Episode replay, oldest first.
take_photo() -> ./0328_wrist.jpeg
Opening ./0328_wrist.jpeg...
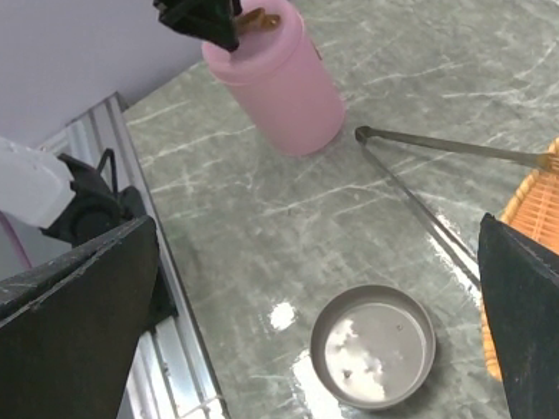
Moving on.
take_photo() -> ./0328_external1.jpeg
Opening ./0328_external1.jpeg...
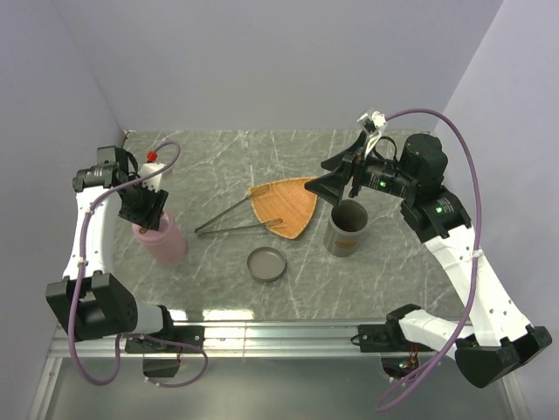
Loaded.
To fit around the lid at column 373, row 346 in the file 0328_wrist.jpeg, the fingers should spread 4.4 in.
